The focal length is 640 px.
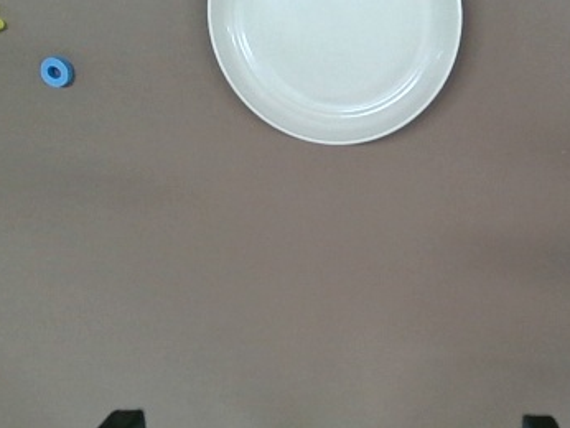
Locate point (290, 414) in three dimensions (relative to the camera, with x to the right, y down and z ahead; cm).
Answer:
(0.8, 20.7, 67.3)

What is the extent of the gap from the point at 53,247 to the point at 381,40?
37.4 cm

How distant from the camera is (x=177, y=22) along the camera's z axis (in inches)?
21.38

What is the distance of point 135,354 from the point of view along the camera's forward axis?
26.87 inches

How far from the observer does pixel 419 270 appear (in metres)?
0.58

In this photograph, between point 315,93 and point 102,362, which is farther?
point 102,362

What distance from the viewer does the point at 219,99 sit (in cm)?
56.1

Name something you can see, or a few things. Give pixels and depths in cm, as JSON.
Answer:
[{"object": "beige plate", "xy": [335, 13], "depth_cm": 50.8}]

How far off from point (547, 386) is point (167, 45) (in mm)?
474

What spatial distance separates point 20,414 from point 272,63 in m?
0.49

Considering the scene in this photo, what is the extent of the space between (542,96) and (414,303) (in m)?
0.22

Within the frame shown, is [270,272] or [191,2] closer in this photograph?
[191,2]

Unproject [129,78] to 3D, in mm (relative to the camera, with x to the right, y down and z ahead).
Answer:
(-132, -117, 571)

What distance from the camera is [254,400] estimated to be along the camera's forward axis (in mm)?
675

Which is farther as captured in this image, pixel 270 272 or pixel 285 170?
pixel 270 272

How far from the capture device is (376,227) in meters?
0.57

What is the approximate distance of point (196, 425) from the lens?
704mm

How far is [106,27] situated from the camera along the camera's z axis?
0.56 m
